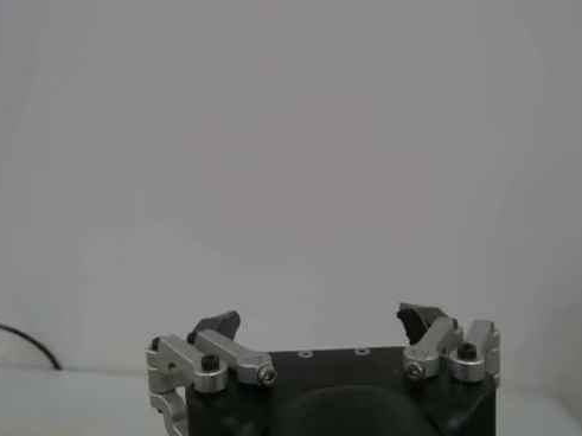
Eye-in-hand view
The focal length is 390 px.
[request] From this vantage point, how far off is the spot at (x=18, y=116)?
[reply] It's 22.1 inches away.
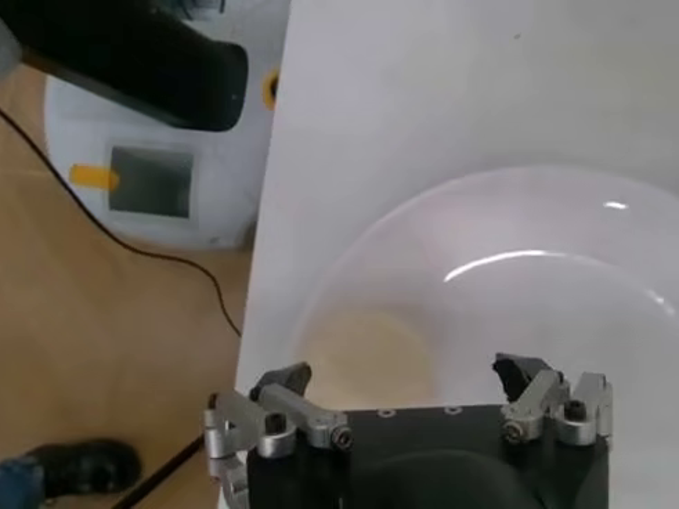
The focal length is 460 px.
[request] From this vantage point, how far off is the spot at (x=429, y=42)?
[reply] It's 12.0 inches away.
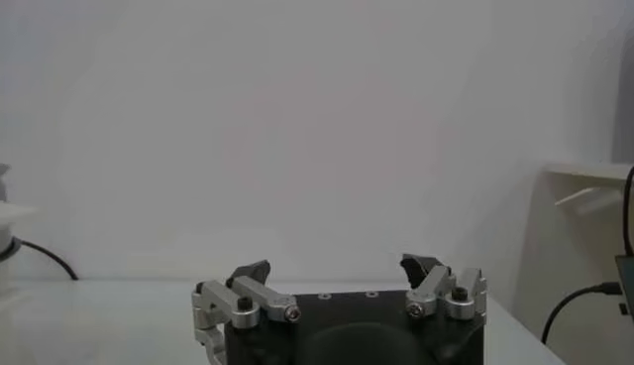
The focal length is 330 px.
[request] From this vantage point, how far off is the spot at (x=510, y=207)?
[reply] It's 21.8 inches away.
